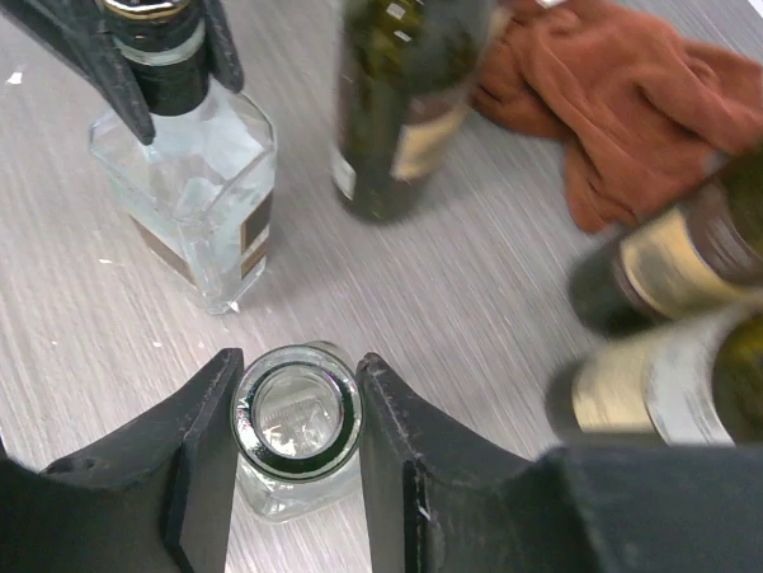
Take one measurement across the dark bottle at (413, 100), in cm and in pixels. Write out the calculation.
Real span ~ 6.6 cm
Edge pixels: (340, 95), (466, 105)
Span in pixels = sqrt((466 - 340)**2 + (105 - 95)**2) = 126 px
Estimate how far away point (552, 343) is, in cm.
40.2
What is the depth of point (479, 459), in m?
0.076
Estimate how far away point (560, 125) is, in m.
0.421
